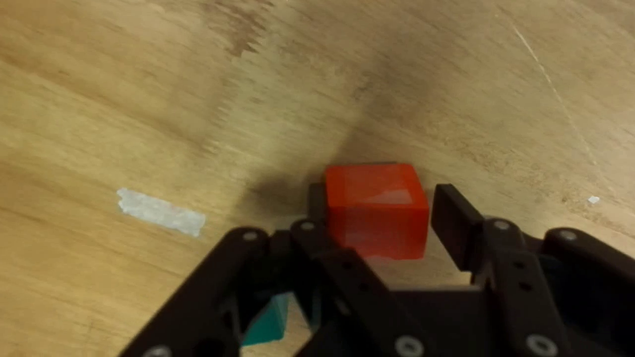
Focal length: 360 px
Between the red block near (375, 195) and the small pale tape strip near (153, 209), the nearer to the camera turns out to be the red block.
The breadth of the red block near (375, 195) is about 3.9 centimeters.
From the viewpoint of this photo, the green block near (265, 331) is 15.2 centimeters away.
